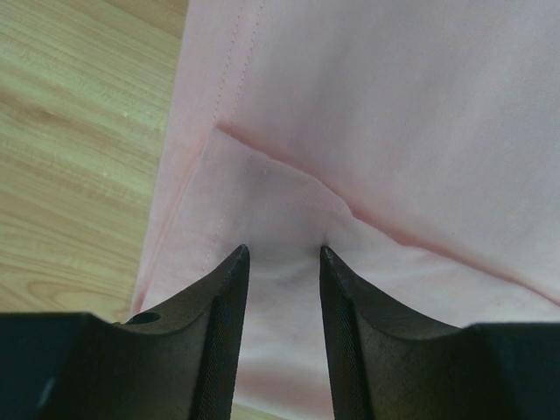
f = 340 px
The real-world distance between the spot at pixel (19, 72) and the spot at pixel (472, 31) is approximately 0.172 m.
The estimated depth of the spot at pixel (19, 72) from the camera is 0.130 m.
The depth of the spot at pixel (96, 200) is 0.148 m.
The spot at pixel (330, 127) sits 0.136 m from the camera.
